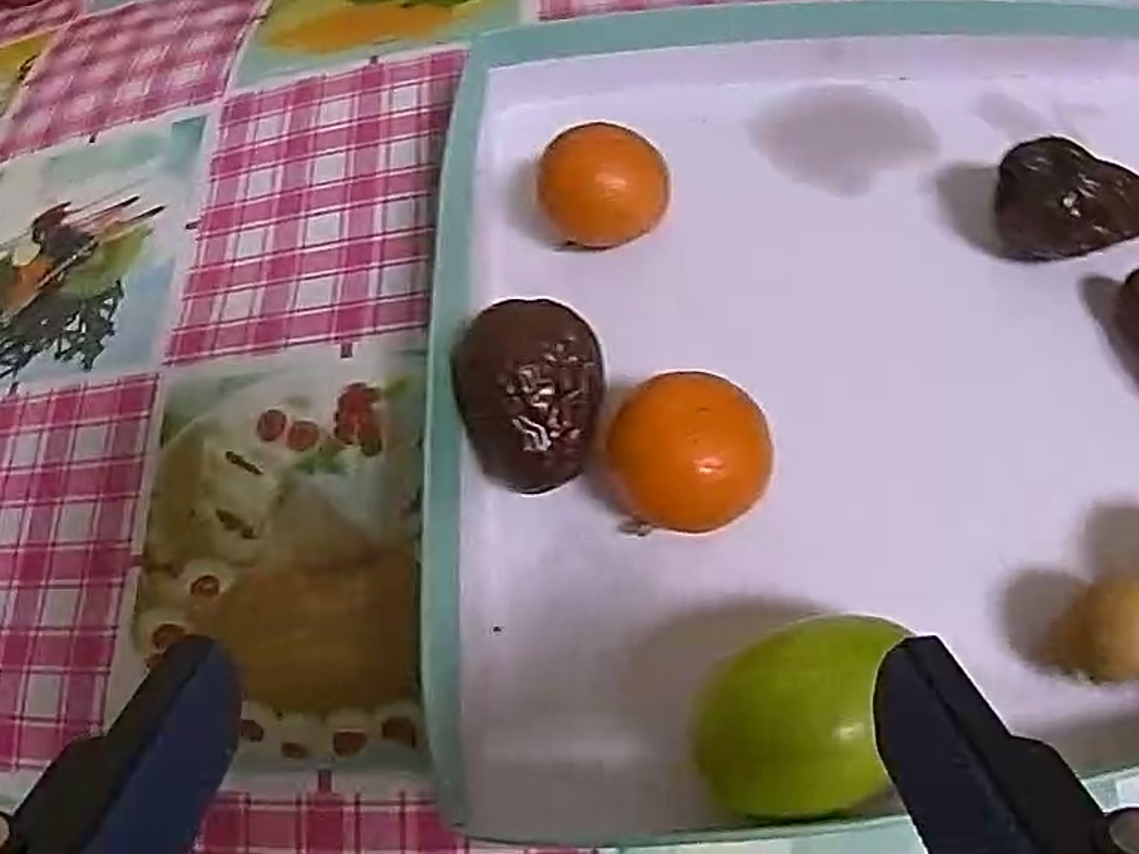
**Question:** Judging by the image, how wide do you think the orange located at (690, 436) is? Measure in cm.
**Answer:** I'd estimate 3.6 centimetres.

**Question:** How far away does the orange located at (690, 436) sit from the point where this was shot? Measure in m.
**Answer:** Around 0.188 metres.

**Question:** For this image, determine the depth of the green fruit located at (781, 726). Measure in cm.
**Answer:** 15.5 centimetres or so.

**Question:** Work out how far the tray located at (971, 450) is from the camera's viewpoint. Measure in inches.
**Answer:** 8.1 inches.

